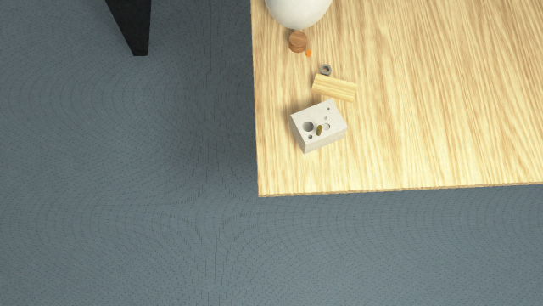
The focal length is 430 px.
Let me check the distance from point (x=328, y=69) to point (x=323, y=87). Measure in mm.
76 millimetres
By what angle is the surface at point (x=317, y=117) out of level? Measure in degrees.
0°
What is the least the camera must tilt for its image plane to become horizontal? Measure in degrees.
21°
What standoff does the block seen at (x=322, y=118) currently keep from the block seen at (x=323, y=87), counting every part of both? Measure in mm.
42 millimetres
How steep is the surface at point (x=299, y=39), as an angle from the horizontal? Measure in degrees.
0°
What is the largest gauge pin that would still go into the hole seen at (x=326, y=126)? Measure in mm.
21 millimetres
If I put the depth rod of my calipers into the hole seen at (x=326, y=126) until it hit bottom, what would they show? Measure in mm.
8 millimetres
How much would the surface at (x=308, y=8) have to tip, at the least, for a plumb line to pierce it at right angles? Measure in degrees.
88°
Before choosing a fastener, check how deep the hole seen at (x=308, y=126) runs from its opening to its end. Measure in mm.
23 millimetres
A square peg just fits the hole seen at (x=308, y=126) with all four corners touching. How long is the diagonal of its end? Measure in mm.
30 millimetres
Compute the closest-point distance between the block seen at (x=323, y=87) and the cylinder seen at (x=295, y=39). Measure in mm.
97 millimetres
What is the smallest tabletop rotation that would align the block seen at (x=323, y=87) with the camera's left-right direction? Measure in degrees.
17°
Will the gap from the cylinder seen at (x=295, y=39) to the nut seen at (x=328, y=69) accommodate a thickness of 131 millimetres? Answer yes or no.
no
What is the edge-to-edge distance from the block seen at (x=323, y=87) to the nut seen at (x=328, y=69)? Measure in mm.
12 millimetres
